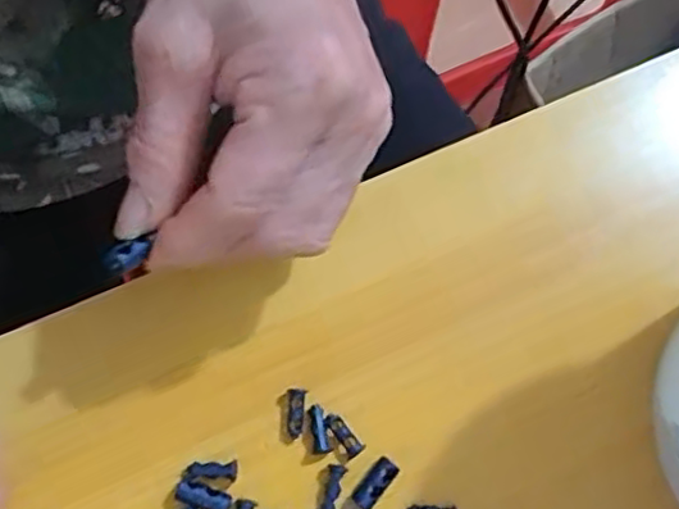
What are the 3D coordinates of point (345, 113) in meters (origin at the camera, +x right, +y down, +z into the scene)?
(0.002, -0.038, 0.211)

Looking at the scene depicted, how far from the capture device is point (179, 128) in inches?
8.70

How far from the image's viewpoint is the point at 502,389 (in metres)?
0.319

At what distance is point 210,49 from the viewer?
21.1 centimetres

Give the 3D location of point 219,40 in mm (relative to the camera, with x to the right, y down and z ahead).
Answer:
(-32, -57, 210)

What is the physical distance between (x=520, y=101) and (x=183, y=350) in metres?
0.412

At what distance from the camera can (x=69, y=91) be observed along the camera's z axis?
0.344 meters

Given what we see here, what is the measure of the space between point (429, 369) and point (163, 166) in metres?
0.158

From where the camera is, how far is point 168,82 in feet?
0.706

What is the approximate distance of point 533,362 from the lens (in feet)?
1.042

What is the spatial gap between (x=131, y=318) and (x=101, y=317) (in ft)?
0.033

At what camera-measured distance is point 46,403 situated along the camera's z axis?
27.2 centimetres

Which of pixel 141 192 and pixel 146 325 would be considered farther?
pixel 146 325

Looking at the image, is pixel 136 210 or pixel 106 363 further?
pixel 106 363

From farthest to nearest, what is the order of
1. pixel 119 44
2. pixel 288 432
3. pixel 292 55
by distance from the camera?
pixel 119 44
pixel 288 432
pixel 292 55

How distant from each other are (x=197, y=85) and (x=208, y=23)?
0.017 m

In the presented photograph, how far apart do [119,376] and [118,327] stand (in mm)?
17

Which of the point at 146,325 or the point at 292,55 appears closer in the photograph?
the point at 292,55

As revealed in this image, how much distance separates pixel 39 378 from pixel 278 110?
14.0 cm

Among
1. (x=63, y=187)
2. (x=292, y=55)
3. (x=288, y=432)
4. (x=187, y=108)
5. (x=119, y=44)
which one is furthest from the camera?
(x=63, y=187)

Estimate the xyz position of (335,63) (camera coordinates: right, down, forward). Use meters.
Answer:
(-0.001, -0.049, 0.202)

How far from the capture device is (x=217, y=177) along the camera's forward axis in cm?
21.0

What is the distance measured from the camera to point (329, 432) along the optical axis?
0.273m
